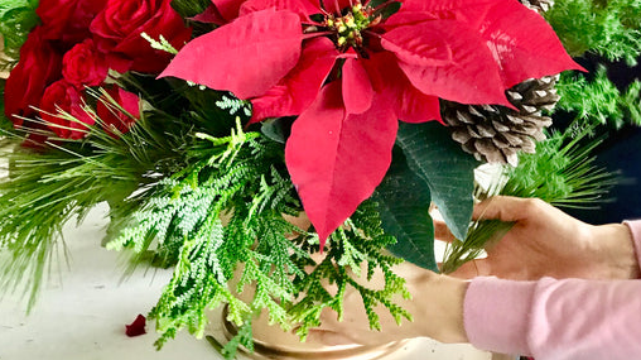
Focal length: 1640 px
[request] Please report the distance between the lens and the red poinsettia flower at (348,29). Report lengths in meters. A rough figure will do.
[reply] Close to 1.03 meters.
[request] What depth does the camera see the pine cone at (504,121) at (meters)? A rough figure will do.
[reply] The pine cone at (504,121) sits about 1.03 meters away.
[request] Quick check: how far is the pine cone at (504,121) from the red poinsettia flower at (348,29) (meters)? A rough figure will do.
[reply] Roughly 0.11 meters.
